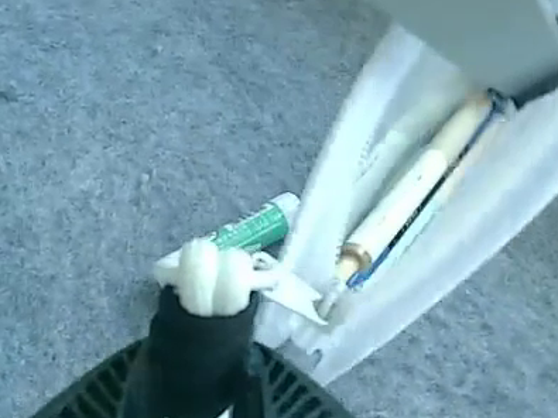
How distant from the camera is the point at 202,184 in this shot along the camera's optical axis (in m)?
0.35

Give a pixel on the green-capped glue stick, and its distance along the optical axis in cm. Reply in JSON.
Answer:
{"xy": [252, 229], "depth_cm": 31.3}

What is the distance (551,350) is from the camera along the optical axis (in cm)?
31.4

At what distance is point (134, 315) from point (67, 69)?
0.18 meters

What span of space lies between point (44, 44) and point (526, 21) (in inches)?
14.56

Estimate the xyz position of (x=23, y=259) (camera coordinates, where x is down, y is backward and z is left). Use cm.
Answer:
(2.4, -30.4, 12.5)

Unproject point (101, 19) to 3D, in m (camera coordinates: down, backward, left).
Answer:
(-0.129, -0.433, 0.121)

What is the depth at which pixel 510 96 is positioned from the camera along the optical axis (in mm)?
121

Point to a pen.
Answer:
(417, 191)

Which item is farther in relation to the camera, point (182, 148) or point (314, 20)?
point (314, 20)

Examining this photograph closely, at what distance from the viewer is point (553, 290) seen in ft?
1.11

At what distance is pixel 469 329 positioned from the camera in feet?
1.03

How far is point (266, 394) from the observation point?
0.347 ft

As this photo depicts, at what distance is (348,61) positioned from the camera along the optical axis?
43.9 centimetres

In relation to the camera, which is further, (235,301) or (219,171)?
(219,171)

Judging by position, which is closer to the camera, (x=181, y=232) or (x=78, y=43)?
(x=181, y=232)

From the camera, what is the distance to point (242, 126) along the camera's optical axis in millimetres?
385

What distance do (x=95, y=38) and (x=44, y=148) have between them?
4.08 inches

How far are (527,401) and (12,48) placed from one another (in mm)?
356
